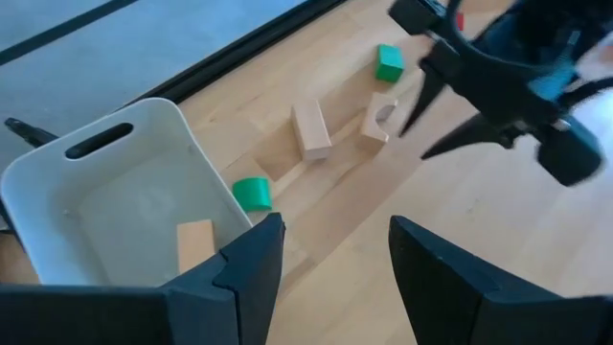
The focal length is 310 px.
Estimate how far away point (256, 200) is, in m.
0.310
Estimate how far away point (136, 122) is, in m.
0.276
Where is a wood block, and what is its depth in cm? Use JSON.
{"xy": [196, 244], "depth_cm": 25.7}
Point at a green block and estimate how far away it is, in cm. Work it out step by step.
Position in the image: (252, 193)
Endpoints: (250, 177), (253, 211)
Size in pixels = √((253 − 250)² + (211 − 177)²) = 34 px
Physical size ≈ 3.4 cm
Depth = focal length × physical size / size in pixels = 310 × 3.4 / 34 = 31.0 cm
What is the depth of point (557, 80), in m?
0.167
